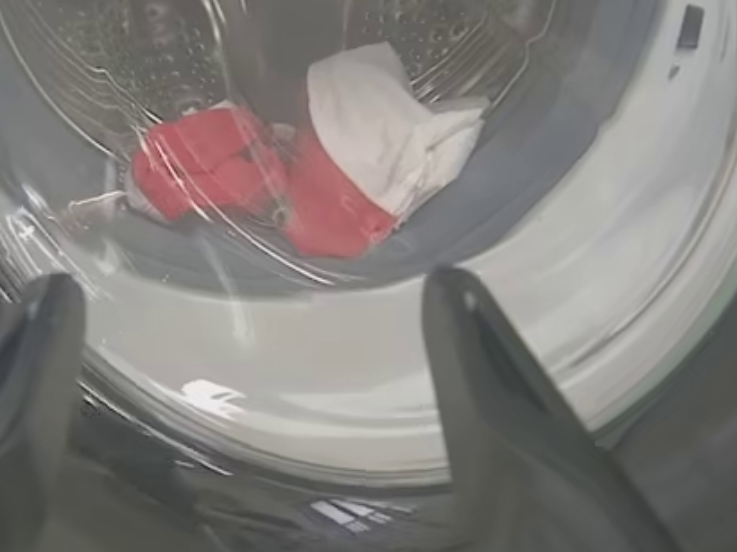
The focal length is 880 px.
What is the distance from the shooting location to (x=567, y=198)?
436 millimetres

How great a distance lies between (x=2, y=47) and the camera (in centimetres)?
39.1

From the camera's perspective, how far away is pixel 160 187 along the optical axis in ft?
1.440

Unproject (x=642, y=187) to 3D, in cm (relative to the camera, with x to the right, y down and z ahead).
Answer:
(12.8, -4.2, 43.0)

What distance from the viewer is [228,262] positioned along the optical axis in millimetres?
443

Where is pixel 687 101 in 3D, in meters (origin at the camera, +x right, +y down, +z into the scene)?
(0.144, -0.080, 0.413)

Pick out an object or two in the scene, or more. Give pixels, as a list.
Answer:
- clothes [286, 165]

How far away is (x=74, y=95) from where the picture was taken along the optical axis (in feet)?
1.365

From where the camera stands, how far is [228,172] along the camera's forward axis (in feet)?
1.461

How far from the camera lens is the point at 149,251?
43.4 cm

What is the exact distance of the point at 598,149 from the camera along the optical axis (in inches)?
16.70
